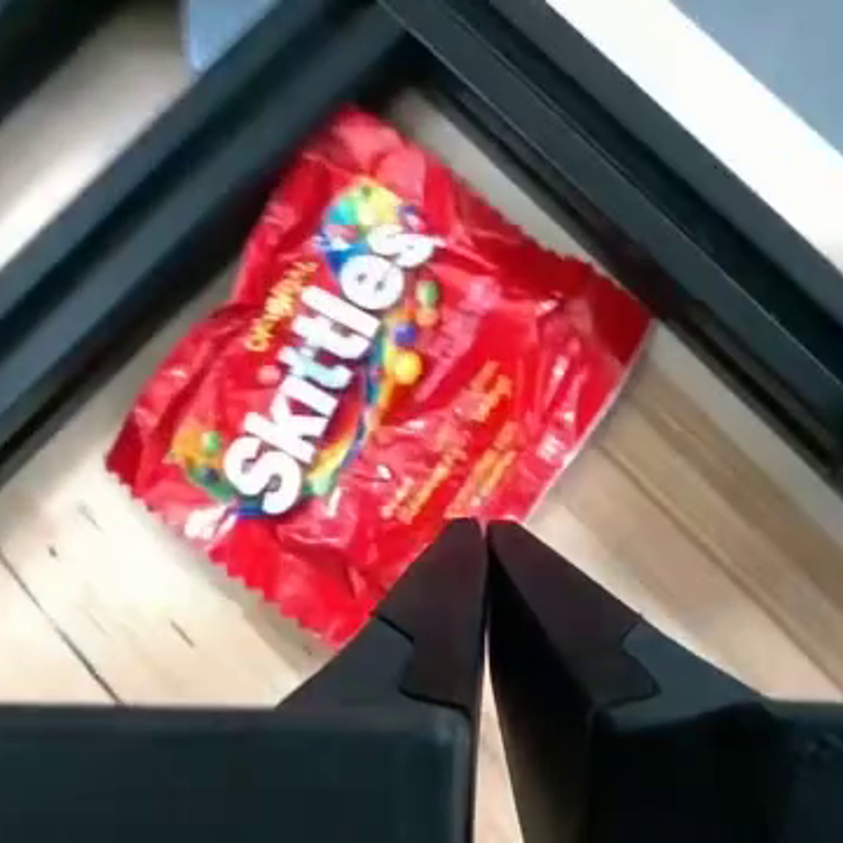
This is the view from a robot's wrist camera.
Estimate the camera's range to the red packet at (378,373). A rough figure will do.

0.13m.

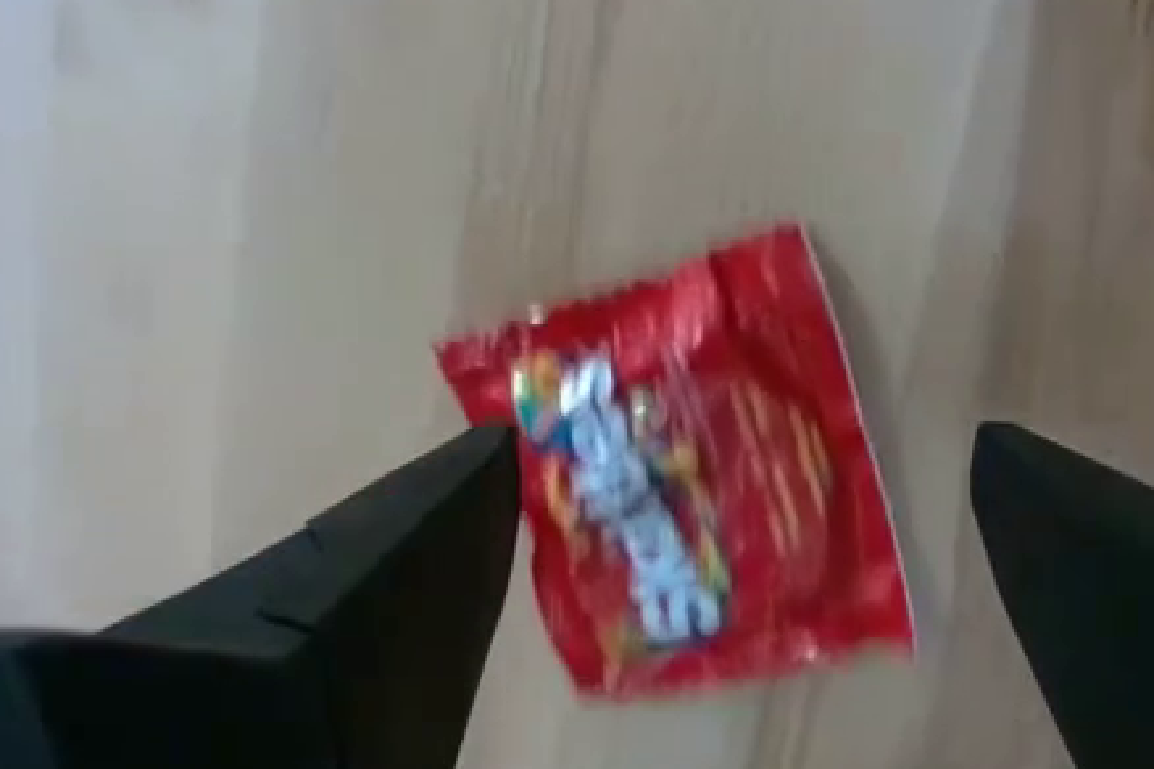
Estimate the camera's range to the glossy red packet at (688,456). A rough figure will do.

0.16m.

